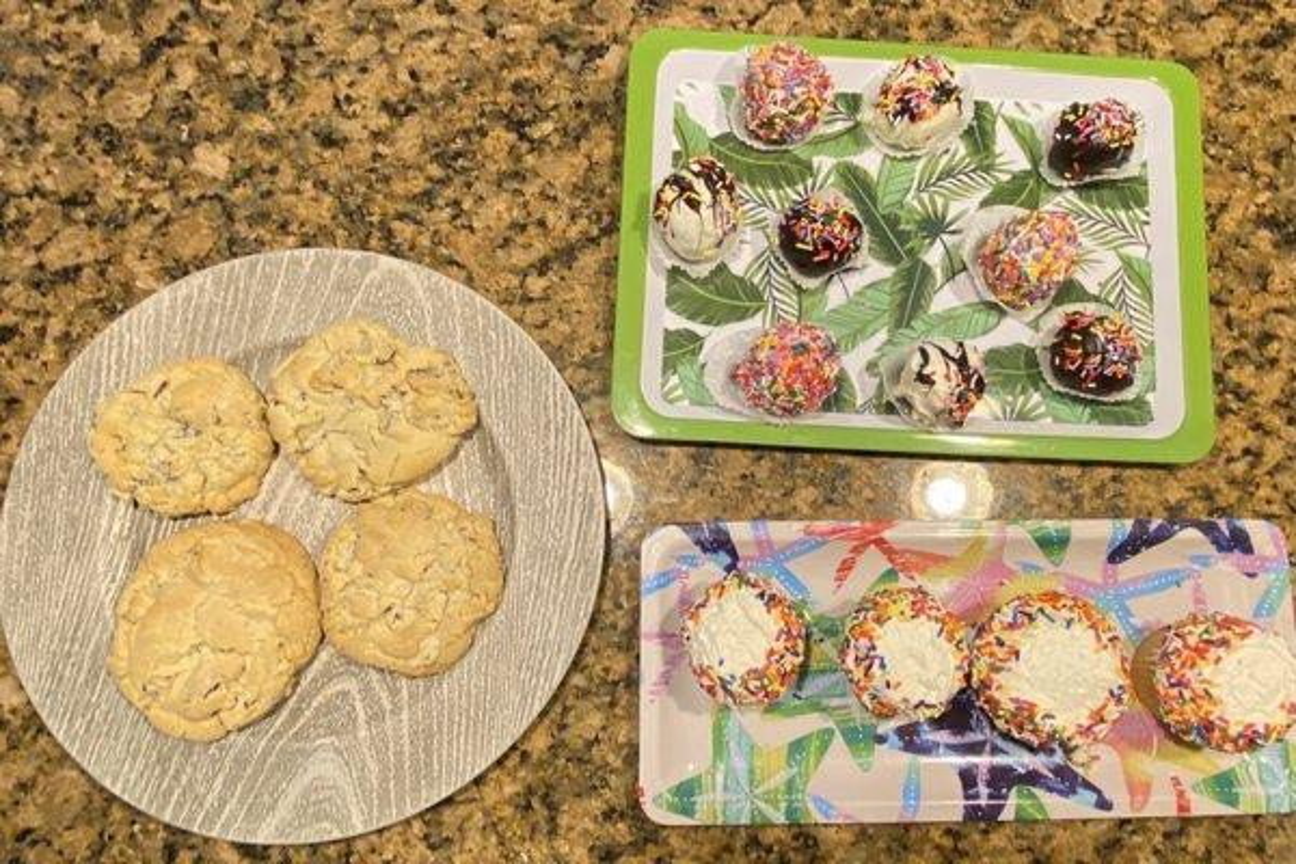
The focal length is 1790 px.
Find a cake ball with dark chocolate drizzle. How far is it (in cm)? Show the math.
Pixel: (698, 210)
Opposite edges: (690, 260), (705, 156)
Size in the image = √((705 − 690)² + (260 − 156)²) = 105 px
Physical size ≈ 5.0 cm
Depth = focal length × physical size / size in the image = 1790 × 5.0 / 105 = 85.2 cm
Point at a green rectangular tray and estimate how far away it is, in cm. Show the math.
Pixel: (914, 437)
Opposite edges: (621, 247), (1204, 294)
Size in the image = √((1204 − 621)² + (294 − 247)²) = 585 px
Physical size ≈ 28.8 cm
Depth = focal length × physical size / size in the image = 1790 × 28.8 / 585 = 88.1 cm
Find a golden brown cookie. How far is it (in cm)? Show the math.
Pixel: (214, 627)
Opposite edges: (147, 718), (288, 534)
Size in the image = √((288 − 147)² + (718 − 534)²) = 232 px
Physical size ≈ 10.3 cm
Depth = focal length × physical size / size in the image = 1790 × 10.3 / 232 = 79.5 cm
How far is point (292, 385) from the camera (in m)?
0.823
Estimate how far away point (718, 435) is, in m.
0.865
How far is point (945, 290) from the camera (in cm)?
89.2
